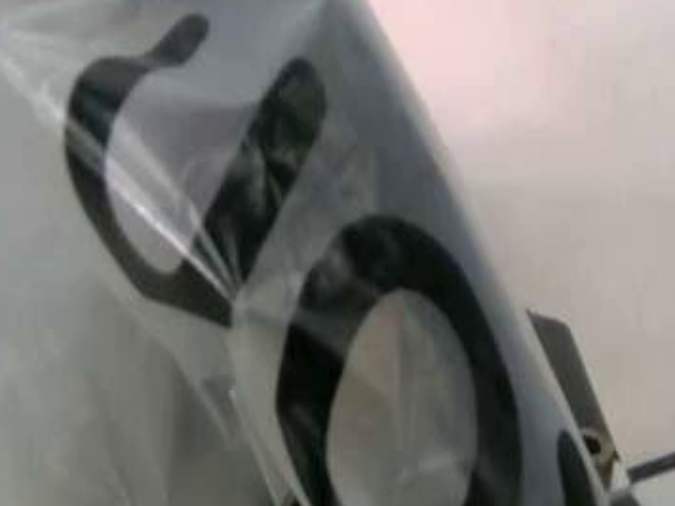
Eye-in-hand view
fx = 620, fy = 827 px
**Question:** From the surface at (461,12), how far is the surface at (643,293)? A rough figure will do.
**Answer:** around 18 centimetres

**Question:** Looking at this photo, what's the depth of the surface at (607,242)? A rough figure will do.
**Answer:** around 37 centimetres

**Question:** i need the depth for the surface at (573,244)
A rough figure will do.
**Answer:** around 37 centimetres

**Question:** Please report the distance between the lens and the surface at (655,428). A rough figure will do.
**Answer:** around 41 centimetres

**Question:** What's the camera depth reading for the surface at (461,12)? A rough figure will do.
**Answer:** around 34 centimetres

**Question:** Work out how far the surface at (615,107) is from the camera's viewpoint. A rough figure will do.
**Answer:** around 34 centimetres

